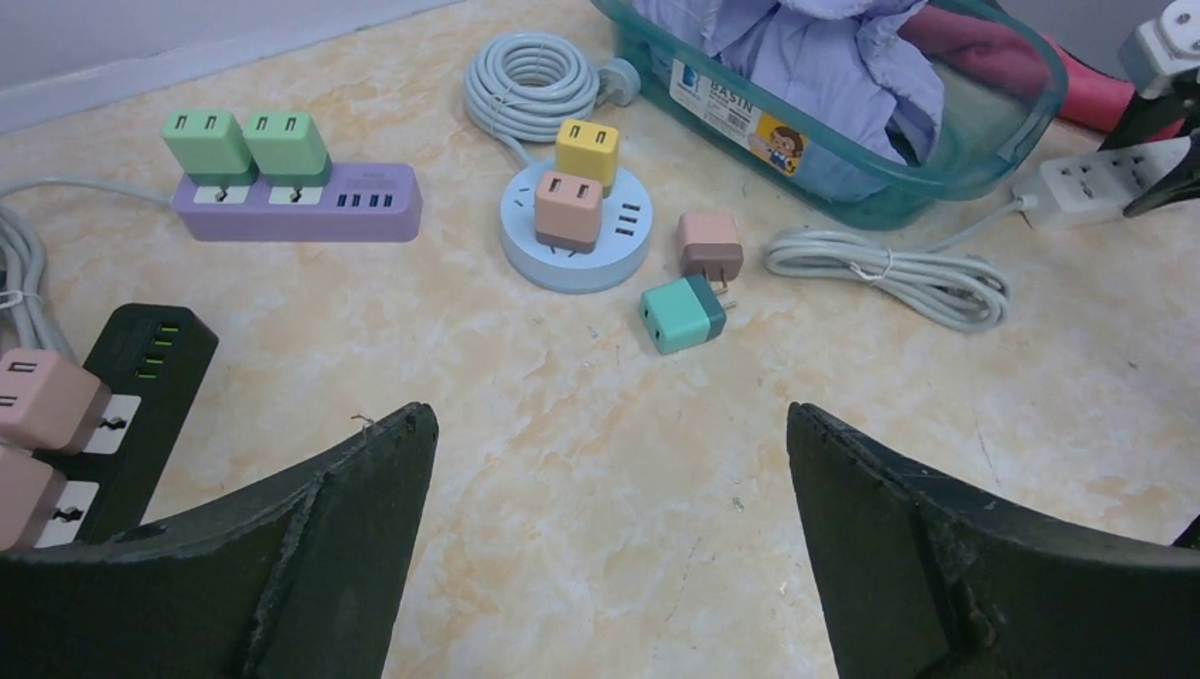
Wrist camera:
Input: As a diptych made by cutting this image in two, which panel shows the purple power strip, left or right?
Output: left
Input: If you kept only the pixel columns with index below width / 2, would the purple power strip still be visible?
Output: yes
